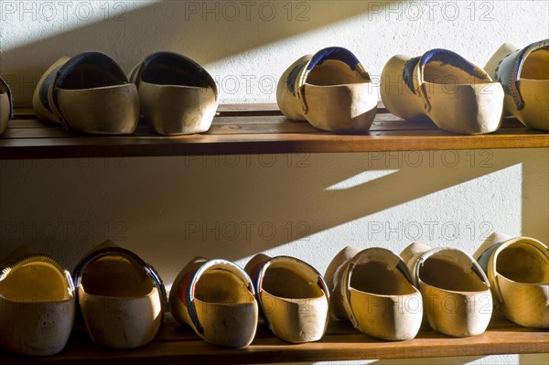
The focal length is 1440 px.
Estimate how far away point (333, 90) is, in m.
1.90
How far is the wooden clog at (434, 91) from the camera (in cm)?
190.7
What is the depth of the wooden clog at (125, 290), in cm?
188.4
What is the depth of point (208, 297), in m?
1.90
